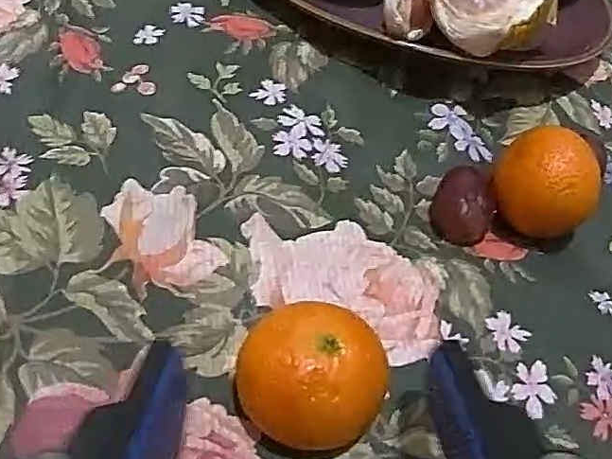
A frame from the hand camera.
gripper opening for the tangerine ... 33mm
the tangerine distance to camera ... 112mm
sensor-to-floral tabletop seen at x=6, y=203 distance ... 141mm
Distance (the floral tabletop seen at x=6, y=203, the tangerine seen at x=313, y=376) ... 93mm
